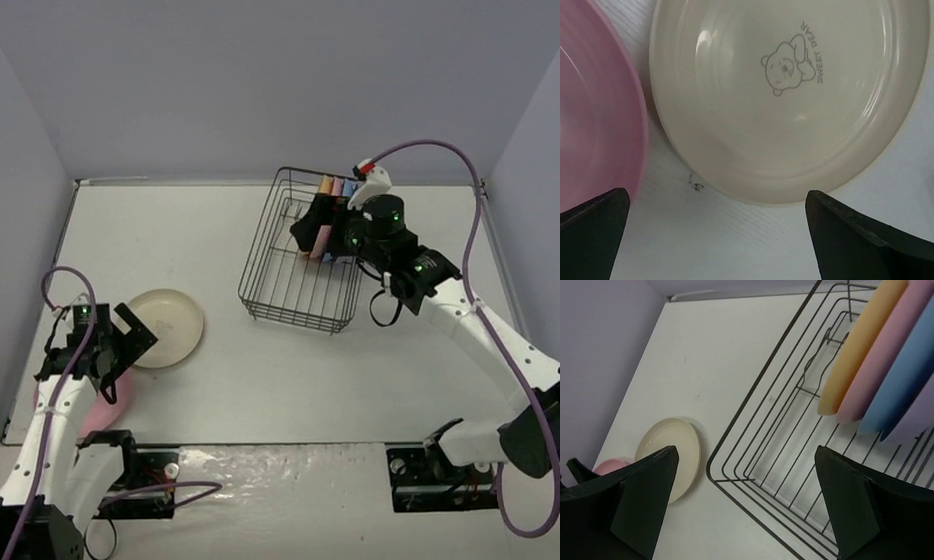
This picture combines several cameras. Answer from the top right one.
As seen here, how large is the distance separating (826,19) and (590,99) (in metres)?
0.162

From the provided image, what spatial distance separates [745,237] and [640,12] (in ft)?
0.591

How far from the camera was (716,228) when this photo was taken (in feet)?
0.762

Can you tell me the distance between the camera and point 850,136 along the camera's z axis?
250 millimetres

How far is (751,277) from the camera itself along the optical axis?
26.1cm

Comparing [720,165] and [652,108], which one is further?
[720,165]

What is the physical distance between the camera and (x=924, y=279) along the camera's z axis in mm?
60

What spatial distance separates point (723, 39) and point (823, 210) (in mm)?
122

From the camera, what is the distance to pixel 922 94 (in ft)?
0.894

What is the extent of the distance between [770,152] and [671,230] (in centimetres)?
9.4

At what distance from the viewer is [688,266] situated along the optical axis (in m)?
0.232

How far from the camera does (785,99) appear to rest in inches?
8.67

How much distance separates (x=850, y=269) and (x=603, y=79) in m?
0.153

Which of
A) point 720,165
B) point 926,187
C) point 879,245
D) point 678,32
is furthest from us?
point 926,187

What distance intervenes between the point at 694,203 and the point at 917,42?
0.201m

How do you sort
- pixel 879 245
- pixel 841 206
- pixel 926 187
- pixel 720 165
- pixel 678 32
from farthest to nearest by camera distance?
1. pixel 926 187
2. pixel 720 165
3. pixel 678 32
4. pixel 841 206
5. pixel 879 245

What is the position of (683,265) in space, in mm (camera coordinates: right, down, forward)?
(-50, 100, 230)

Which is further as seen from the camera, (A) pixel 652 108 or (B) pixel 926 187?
(B) pixel 926 187

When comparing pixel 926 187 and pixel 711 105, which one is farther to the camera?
pixel 926 187

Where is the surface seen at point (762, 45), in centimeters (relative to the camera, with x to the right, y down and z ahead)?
(1.0, -6.2, 20.2)

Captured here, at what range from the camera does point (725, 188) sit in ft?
0.668

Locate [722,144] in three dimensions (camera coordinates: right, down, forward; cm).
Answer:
(-1.8, 0.3, 20.9)

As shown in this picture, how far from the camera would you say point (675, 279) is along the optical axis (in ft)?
0.759
